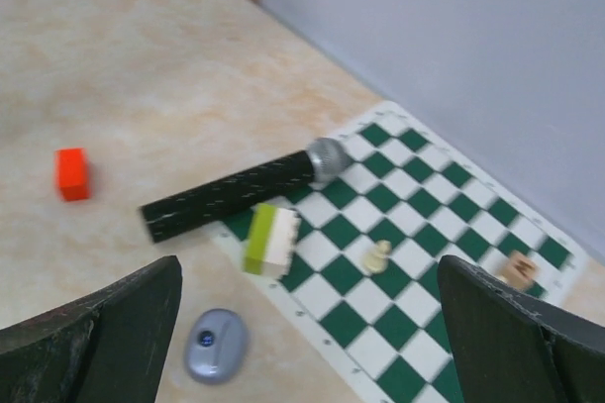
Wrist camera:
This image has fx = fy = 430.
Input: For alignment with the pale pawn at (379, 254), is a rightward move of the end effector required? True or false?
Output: true
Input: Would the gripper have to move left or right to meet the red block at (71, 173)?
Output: left
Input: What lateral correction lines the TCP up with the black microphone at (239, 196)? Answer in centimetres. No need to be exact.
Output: left by 8
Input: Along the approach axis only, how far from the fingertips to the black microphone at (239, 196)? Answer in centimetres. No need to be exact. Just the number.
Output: 21
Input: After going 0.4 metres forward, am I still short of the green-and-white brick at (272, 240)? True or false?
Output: false
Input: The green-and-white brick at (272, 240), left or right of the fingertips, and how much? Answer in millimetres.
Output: left by 42
